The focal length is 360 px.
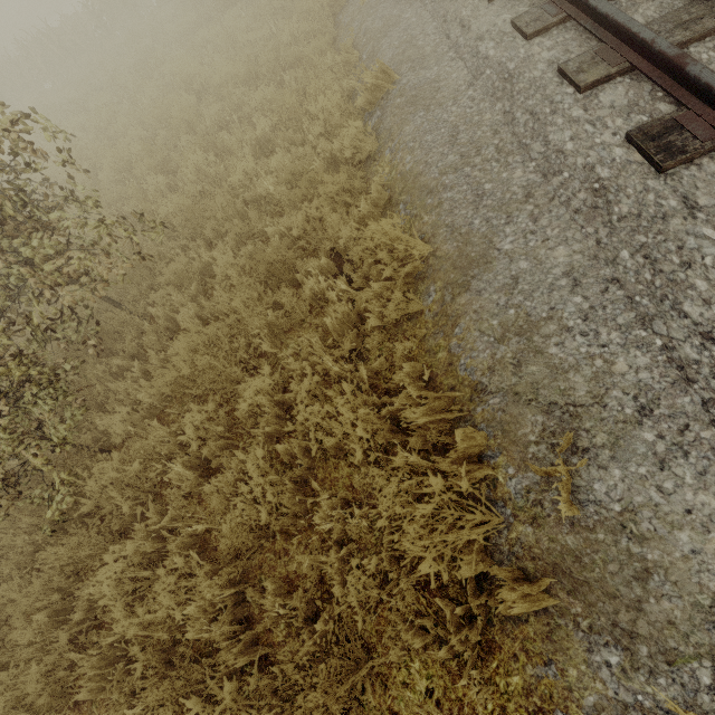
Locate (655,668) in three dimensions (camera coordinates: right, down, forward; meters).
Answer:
(1.38, 1.44, 1.65)

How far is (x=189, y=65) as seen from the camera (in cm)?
864

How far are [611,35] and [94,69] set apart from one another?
17.4 metres

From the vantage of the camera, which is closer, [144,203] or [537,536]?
[537,536]

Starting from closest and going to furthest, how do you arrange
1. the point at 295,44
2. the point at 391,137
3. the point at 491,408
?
the point at 491,408 < the point at 391,137 < the point at 295,44

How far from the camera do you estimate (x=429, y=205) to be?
3592 mm

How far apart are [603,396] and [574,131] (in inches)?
92.5

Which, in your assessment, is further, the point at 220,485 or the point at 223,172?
the point at 223,172

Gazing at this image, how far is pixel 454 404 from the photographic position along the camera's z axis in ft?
9.30

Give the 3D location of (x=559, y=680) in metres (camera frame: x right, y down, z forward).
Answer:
(1.06, 1.70, 1.87)

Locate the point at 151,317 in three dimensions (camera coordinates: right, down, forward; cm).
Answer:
(-308, -59, 534)

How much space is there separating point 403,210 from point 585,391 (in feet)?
8.72

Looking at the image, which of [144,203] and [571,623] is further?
[144,203]

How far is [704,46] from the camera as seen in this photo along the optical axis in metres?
2.92

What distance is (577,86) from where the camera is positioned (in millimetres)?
3199

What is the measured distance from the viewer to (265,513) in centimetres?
277

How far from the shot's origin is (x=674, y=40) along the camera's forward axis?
298cm

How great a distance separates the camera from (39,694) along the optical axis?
2.97 meters

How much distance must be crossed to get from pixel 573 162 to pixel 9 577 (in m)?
6.82

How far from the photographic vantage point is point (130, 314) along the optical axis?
5.09m

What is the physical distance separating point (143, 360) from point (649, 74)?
20.2 feet

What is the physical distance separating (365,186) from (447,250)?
6.69 ft

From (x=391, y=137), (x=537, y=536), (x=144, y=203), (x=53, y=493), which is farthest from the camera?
(x=144, y=203)
